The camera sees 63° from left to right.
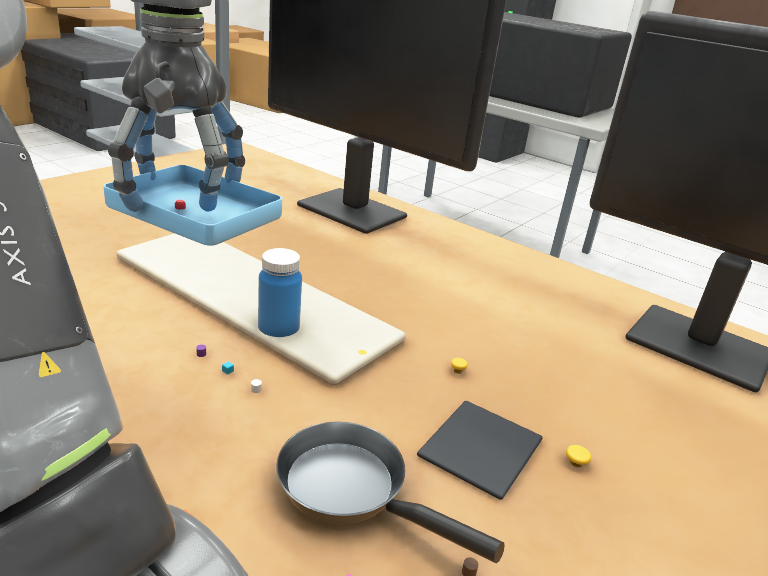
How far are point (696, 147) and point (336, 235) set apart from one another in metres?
0.719

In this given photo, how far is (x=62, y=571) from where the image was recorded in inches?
9.73

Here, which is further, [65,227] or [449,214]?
[449,214]

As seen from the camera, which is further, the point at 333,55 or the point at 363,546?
the point at 333,55

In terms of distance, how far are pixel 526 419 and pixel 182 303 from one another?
0.592 meters

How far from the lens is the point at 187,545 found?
11.46 inches

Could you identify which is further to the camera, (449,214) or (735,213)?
(449,214)

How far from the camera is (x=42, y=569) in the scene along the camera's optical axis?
24.2cm

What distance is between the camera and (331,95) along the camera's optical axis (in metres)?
1.420

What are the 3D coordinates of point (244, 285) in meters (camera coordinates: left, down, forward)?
(0.245, -0.004, 1.105)

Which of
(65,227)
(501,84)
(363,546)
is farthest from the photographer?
(501,84)

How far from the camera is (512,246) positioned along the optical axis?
4.689ft

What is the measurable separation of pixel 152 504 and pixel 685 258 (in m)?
3.657

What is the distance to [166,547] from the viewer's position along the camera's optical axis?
28.3 cm

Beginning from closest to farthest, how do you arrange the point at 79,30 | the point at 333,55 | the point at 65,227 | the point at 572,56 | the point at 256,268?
the point at 256,268, the point at 65,227, the point at 333,55, the point at 79,30, the point at 572,56

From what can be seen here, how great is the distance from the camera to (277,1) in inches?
56.23

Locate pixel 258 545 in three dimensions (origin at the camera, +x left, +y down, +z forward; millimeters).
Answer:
(132, 270, 660)

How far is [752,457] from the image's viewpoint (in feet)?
2.851

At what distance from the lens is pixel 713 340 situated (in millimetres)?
1083

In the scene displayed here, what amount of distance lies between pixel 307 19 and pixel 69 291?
1251 millimetres

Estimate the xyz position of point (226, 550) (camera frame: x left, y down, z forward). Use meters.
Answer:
(0.074, 0.124, 0.297)

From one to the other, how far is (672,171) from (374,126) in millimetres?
620

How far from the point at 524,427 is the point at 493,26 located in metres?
0.722
